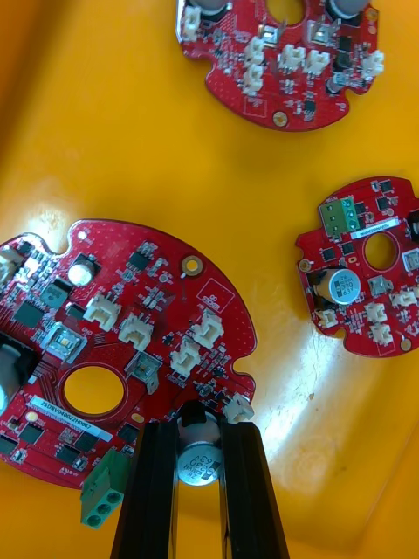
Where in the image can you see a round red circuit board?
[131,332]

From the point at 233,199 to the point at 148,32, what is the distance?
0.078 meters

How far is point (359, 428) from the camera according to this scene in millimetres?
197

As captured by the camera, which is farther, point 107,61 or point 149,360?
point 107,61

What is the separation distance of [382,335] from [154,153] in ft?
0.450

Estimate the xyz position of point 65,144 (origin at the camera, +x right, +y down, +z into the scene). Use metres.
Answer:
(-0.056, -0.052, 0.141)

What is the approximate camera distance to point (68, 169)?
14.3 cm

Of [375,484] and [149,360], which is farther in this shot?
[375,484]

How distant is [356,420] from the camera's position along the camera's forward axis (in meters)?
0.196

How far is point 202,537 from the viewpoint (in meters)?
0.177

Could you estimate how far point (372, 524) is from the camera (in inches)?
8.26

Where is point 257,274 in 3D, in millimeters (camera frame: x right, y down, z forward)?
(28, 2, 168)

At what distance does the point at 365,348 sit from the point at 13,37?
0.664 ft

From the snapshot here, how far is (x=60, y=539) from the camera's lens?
0.482ft

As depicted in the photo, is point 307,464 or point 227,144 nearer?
point 227,144

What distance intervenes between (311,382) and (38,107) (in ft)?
0.604

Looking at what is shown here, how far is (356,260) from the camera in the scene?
170mm

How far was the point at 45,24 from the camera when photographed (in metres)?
0.133
